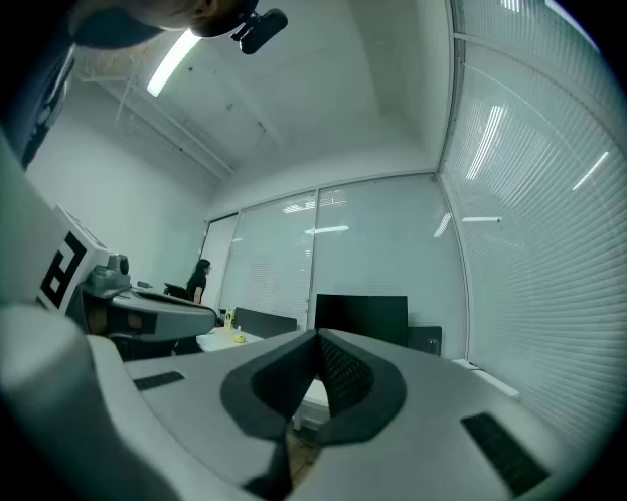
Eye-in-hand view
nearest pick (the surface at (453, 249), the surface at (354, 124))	surface at (453, 249)
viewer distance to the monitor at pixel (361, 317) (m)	0.926
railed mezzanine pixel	no railed mezzanine visible
